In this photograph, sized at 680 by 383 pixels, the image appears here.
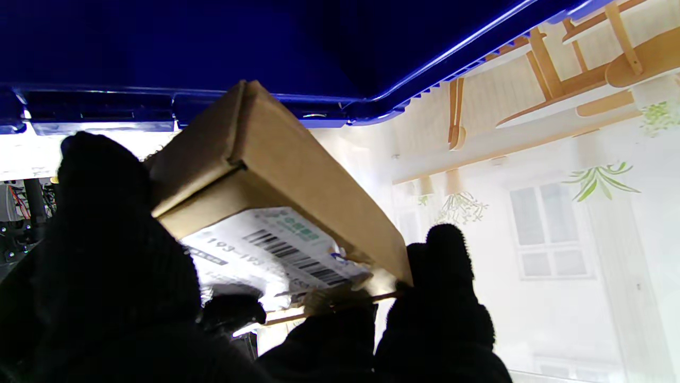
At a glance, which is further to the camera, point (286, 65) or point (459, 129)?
point (459, 129)

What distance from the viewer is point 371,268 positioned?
0.109 meters

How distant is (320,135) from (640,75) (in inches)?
22.10

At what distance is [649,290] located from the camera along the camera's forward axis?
370 mm

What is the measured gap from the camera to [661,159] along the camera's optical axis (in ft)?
1.238

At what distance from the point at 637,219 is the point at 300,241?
0.514 m

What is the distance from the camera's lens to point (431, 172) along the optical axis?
2.001 feet

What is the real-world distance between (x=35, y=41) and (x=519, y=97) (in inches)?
24.16

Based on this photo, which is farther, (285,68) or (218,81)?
(285,68)

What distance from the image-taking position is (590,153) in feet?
1.417

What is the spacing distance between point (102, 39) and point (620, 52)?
624mm

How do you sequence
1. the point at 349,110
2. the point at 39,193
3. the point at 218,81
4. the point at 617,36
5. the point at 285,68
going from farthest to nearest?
the point at 39,193, the point at 617,36, the point at 349,110, the point at 285,68, the point at 218,81

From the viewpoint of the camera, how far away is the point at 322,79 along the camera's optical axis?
0.783 feet

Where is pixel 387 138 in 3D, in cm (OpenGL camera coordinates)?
(12.3, 15.0, -67.3)

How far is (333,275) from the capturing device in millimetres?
113

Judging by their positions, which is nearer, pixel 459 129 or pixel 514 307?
pixel 514 307

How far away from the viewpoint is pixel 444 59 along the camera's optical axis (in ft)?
0.687

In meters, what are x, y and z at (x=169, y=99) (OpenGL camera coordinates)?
(-0.102, 0.065, -0.180)

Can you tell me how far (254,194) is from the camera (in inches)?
2.95

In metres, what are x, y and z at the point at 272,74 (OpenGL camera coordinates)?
(-0.045, 0.095, -0.214)

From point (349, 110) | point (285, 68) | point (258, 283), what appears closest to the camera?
point (258, 283)

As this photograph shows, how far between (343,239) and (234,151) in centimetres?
4.4

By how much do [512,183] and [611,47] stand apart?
23.9cm
